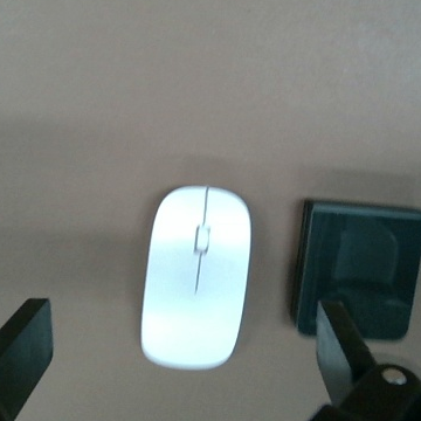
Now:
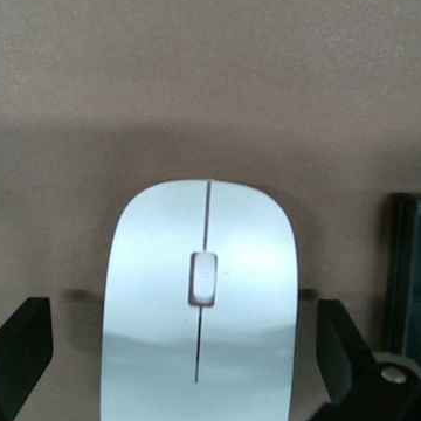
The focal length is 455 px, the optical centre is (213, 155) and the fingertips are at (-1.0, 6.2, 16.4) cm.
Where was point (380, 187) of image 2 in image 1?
[296, 193]
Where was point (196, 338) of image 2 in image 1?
[197, 270]
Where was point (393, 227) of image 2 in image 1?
[302, 219]
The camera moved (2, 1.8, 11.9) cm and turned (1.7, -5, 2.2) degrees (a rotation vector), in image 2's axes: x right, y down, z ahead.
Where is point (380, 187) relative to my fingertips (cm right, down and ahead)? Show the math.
Match in image 1: (296, 193)
Lens distortion: small
Corrected for the turn = (296, 193) rotated by (-1.7, 5, -2.2) degrees = (340, 203)
Disparity in x = 340 - 380 = -40 px
Pixels from centre = 340 - 213 = 127 px
Depth = (focal length × move right - pixels from centre × move ahead) / disparity = (455 × 2 - 127 × 11.9) / (-40) = (910 - 1511.3) / (-40) = -601.3 / (-40) = 15.0 cm
Right of the camera = (x - centre x) × depth / focal length = (380 - 213) × 15.0 / 455 = 5.5 cm
Down from the camera = (y - centre y) × depth / focal length = (187 - 155) × 15.0 / 455 = 1.1 cm
From the fingertips = (right, down, depth) - fingertips = (5.5, 1.1, 15.0) - (-1.0, 6.2, 16.4) = (6.5, -5.1, -1.4) cm
Would closing now pinch that exact spot? no
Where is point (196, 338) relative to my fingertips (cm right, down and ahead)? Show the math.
Match in image 1: (197, 270)
Lens distortion: small
Corrected for the turn = (197, 270) rotated by (-1.7, 5, -2.2) degrees = (241, 284)
Disparity in y = 284 - 338 = -54 px
Pixels from centre = 284 - 155 = 129 px
Depth = (focal length × move down - pixels from centre × move ahead) / disparity = (455 × 1.8 - 129 × 11.9) / (-54) = (819 - 1535.1) / (-54) = -716.1 / (-54) = 13.3 cm
Right of the camera = (x - centre x) × depth / focal length = (196 - 213) × 13.3 / 455 = -0.5 cm
Down from the camera = (y - centre y) × depth / focal length = (338 - 155) × 13.3 / 455 = 5.3 cm
From the fingertips = (right, down, depth) - fingertips = (-0.5, 5.3, 13.3) - (-1.0, 6.2, 16.4) = (0.5, -0.9, -3.1) cm
Would closing now pinch that exact spot? maybe
